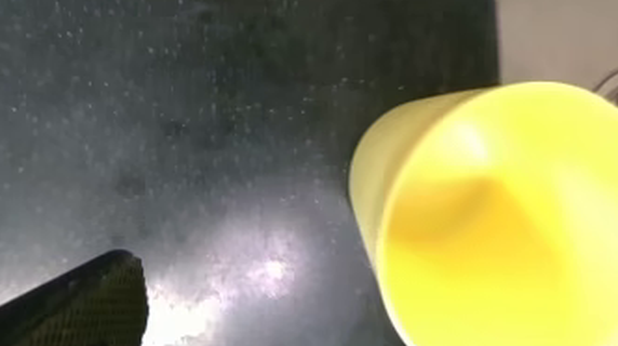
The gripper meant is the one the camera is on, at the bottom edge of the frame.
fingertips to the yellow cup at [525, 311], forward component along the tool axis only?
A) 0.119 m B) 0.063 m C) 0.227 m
B)
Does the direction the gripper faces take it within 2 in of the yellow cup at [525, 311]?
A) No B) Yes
A)
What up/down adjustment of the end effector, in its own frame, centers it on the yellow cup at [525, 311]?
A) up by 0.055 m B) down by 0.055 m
B)
